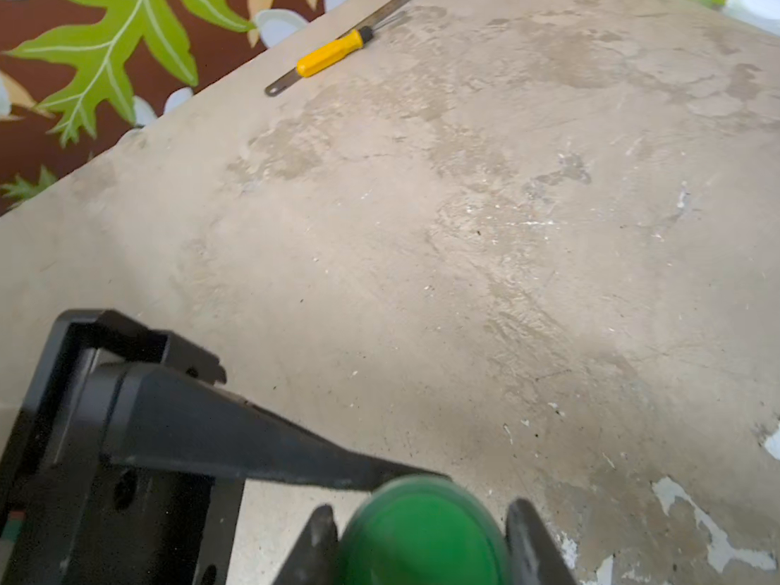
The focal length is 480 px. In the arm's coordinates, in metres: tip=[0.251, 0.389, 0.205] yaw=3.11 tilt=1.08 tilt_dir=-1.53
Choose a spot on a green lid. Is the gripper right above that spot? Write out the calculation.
Green lid: at (425, 583)
Where the gripper would land: (418, 531)
Gap right in the image: about 0.002 m
Gap up in the image: about -0.009 m
Image right, in the arm's axes = (cos(yaw), sin(yaw)) = (cos(3.11), sin(3.11)) = (-1.000, 0.032)
Image up, in the arm's axes = (-sin(yaw), cos(yaw)) = (-0.032, -1.000)
Move = gap right * image right + gap up * image up = 0.002 * (-1.000, 0.032) + (-0.009) * (-0.032, -1.000) = (-0.002, 0.009) m
Target = tip + move = (0.251, 0.389) + (-0.002, 0.009) = (0.249, 0.398) m
Length of the move = sqrt((-0.002)^2 + 0.009^2) = 0.009 m
Lined up (within 0.02 m)? 0.009 < 0.02, so yes
